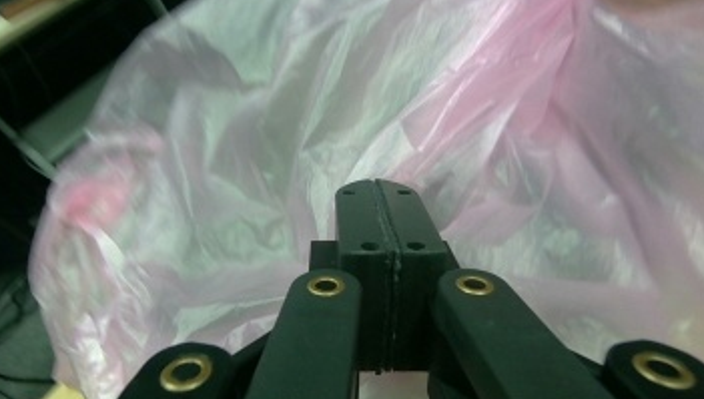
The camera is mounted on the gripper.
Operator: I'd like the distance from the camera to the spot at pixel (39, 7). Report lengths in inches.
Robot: 46.2 in
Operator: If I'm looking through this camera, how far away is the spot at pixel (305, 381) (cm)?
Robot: 5.4 cm
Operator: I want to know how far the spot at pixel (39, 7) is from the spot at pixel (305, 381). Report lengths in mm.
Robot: 1512 mm
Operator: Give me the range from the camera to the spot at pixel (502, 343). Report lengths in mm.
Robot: 62 mm
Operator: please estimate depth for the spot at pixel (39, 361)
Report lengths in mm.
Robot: 1309 mm
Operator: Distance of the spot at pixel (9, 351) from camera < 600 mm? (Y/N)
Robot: N
